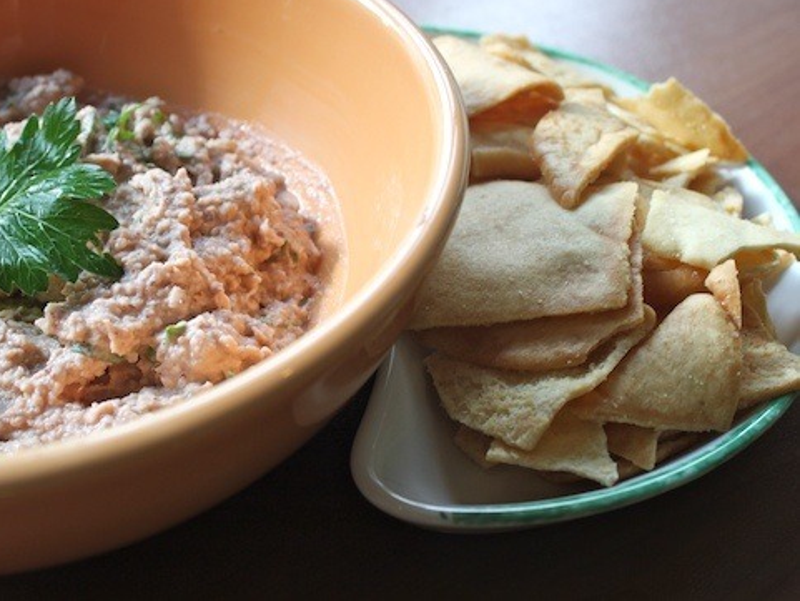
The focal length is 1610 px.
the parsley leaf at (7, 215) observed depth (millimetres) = 344
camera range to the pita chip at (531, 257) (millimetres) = 362
